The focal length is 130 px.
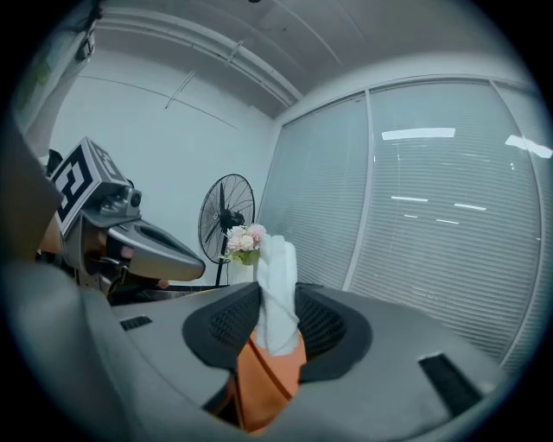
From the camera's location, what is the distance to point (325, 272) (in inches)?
32.36

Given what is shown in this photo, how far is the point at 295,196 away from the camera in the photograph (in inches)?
48.05

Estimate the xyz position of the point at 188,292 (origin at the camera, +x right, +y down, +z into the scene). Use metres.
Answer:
(-1.156, 0.963, 1.397)

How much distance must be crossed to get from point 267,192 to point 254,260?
4.125 ft

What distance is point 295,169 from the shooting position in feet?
4.27

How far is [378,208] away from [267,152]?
1670mm

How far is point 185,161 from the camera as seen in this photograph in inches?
50.03

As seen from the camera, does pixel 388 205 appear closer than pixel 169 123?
Yes

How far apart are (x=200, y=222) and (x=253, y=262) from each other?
1.26 m

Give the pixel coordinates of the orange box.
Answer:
(264,388)

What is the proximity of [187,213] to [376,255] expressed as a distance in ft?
5.86

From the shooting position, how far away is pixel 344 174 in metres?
0.86

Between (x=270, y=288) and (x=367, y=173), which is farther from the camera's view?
(x=367, y=173)

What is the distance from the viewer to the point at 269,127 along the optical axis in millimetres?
1885

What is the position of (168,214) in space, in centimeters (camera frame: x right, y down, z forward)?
(-121.7, -5.5, 123.0)

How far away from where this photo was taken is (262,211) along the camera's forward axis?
1599mm

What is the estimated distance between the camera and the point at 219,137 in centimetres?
147.4

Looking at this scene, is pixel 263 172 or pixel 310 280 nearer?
pixel 310 280
